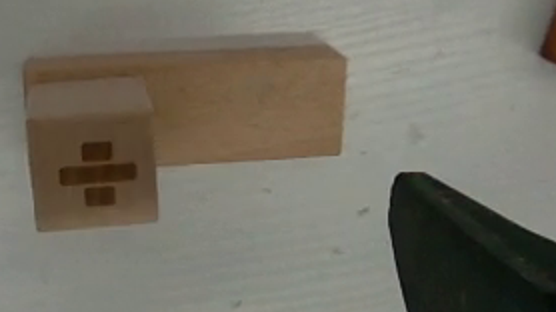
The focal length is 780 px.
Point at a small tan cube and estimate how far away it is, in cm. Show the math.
Pixel: (91, 147)
Endpoints: (28, 158), (152, 149)
Apparent span = sqrt((152 - 28)^2 + (158 - 149)^2) = 124 px
Physical span: about 2.9 cm
Distance = focal length * physical span / apparent span = 780 * 2.9 / 124 = 18.2 cm
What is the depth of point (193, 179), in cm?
23.9
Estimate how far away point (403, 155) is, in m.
0.248
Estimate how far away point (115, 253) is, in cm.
24.2
